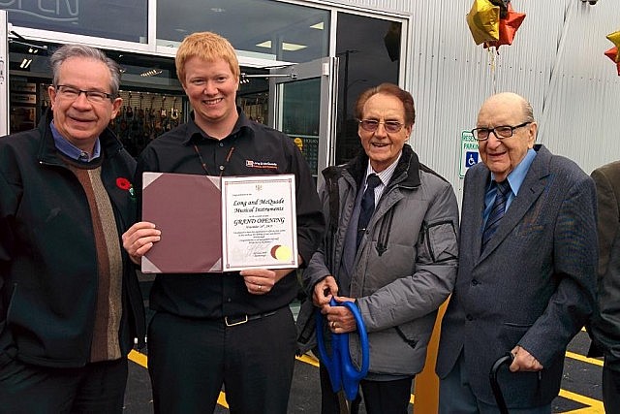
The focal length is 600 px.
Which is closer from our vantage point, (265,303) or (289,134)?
(265,303)

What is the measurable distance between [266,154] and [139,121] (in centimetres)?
705

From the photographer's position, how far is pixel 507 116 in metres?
2.45

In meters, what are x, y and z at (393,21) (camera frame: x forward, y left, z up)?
(7.18, -1.00, 2.21)

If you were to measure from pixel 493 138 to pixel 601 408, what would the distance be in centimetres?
332

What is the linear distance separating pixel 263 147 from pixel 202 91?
0.33 metres

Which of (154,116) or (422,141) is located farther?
(154,116)

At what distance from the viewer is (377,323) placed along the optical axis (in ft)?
8.34

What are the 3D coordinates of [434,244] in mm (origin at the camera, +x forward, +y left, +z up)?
(2590, -535, -163)

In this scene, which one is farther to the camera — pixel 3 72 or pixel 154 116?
pixel 154 116

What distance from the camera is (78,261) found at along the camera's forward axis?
7.14 feet

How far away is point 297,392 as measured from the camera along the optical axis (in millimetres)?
4867

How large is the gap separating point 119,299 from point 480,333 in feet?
4.77

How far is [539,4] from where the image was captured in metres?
8.21

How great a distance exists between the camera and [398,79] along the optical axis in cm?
733

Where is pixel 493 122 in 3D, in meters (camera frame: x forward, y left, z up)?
(2.47, -0.75, 0.35)

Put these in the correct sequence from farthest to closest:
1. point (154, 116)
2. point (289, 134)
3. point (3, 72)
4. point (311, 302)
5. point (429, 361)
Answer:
point (154, 116) → point (289, 134) → point (3, 72) → point (429, 361) → point (311, 302)

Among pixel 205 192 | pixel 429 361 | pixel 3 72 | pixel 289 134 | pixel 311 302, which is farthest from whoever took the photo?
pixel 289 134

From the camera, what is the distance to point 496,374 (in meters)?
2.32

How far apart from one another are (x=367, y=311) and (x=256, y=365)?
522mm

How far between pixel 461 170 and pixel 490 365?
566cm

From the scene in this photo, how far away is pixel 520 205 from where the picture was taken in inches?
94.0

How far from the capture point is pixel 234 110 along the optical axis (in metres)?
2.44
